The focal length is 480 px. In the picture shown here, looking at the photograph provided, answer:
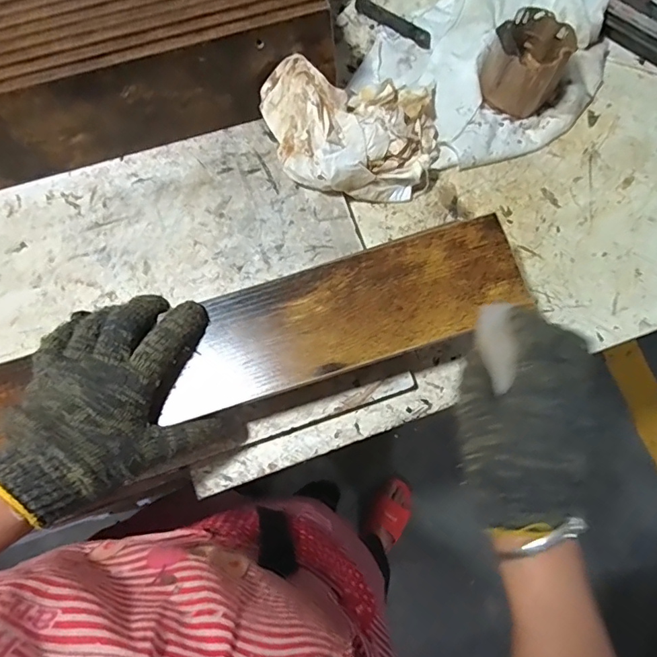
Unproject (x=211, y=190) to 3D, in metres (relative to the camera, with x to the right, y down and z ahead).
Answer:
(-0.112, -0.132, 0.470)

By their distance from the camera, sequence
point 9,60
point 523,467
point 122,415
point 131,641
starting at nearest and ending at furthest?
1. point 131,641
2. point 523,467
3. point 122,415
4. point 9,60

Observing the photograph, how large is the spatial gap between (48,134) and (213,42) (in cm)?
17.0

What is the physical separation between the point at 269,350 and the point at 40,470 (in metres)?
0.17

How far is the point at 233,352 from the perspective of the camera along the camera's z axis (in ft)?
1.20

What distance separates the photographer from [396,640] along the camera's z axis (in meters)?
1.15

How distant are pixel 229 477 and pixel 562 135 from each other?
46.6 cm

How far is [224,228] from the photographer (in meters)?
0.46

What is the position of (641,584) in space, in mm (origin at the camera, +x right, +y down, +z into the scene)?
(806, 659, 1196)

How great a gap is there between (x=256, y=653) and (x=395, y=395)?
0.24m

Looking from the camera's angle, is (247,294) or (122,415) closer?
(122,415)

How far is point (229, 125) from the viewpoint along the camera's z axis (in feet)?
1.60

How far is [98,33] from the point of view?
1.372 ft

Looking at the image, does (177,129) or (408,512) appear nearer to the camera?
(177,129)

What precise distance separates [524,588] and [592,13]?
20.88 inches

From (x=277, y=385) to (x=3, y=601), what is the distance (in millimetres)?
198

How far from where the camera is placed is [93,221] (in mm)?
468

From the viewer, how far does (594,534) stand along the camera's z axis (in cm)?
118.2

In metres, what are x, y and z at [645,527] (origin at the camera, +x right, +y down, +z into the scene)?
(0.787, 0.495, 1.157)

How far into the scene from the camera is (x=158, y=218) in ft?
1.53

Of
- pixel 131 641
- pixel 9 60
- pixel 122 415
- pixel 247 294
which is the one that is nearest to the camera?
pixel 131 641

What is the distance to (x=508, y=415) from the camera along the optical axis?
0.996 ft

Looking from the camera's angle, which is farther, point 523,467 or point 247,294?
point 247,294
